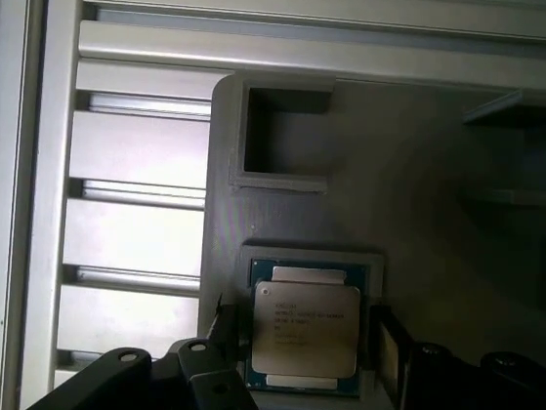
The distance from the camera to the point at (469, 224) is 16.6 cm.
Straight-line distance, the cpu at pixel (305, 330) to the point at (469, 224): 8.4 cm.
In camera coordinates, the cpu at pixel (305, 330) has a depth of 15.4 cm.
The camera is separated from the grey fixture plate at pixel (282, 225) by 16.6 cm.
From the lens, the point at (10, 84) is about 17.2 cm away.
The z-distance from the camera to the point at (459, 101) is 16.4 cm.
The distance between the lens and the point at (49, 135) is 17.4 cm.
